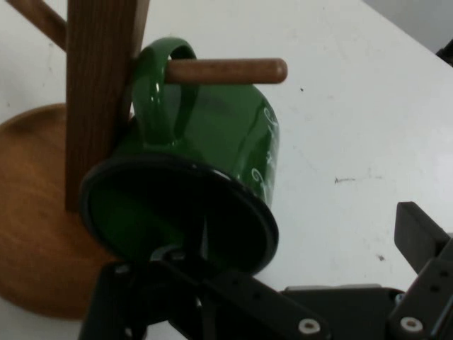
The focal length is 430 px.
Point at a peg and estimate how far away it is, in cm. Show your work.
Location: (226, 71)
Endpoints: (165, 71), (287, 71)
Size in the image = 287 - 165 = 122 px
Actual size ≈ 4.6 cm
Distance = focal length × actual size / size in the image = 430 × 4.6 / 122 = 16.2 cm
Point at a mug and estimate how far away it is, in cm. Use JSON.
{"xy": [212, 141], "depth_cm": 17.4}
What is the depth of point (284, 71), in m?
0.154
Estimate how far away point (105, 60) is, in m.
0.156
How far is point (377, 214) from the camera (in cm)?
36.1
